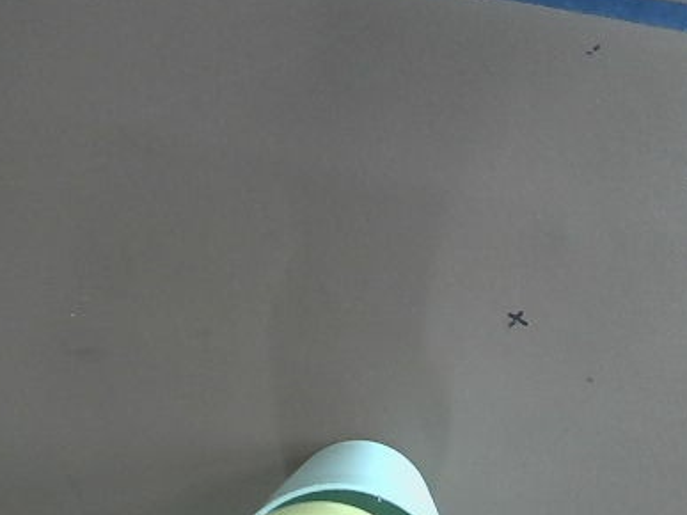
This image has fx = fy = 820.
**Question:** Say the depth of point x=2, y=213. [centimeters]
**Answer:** about 33.6 centimeters

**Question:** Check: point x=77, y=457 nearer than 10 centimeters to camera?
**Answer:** no

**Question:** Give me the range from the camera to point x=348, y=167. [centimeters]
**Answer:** about 32.2 centimeters

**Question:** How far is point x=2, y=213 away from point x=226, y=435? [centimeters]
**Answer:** about 12.7 centimeters

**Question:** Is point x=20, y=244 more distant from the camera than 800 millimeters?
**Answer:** no

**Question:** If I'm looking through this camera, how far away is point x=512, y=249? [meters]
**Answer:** about 0.318 meters

